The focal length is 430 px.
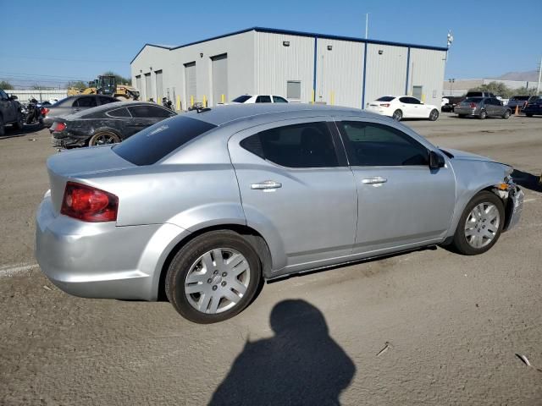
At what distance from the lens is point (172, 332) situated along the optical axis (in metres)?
3.14

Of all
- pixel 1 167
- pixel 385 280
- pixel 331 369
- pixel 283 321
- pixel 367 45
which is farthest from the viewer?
pixel 367 45

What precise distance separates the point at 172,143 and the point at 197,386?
1809mm

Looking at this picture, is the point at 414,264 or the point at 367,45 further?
the point at 367,45

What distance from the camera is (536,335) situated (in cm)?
315

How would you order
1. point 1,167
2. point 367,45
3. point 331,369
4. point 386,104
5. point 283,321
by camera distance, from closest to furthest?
point 331,369 → point 283,321 → point 1,167 → point 386,104 → point 367,45

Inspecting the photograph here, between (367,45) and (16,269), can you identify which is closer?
(16,269)

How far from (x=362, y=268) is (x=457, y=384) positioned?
5.67 ft

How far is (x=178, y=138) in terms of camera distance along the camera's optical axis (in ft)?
11.3

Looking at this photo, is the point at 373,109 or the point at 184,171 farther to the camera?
the point at 373,109

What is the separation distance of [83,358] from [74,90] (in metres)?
47.6

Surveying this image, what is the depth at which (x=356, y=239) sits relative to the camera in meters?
3.73

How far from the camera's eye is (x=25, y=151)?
40.2 feet

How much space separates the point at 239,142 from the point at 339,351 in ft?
5.56

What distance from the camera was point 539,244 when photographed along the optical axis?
503 cm

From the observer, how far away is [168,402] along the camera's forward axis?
2.46 m

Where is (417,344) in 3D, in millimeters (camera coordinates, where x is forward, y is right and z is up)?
(3027, 1033, -1003)

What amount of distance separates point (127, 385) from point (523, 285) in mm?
3516

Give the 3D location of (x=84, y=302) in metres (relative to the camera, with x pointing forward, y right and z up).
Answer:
(3.52, -1.54, -0.82)

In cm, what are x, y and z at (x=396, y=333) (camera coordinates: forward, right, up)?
(316, 93, -97)

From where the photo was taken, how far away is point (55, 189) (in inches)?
122

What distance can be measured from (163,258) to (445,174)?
2780 mm

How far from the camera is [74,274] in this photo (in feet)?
9.37
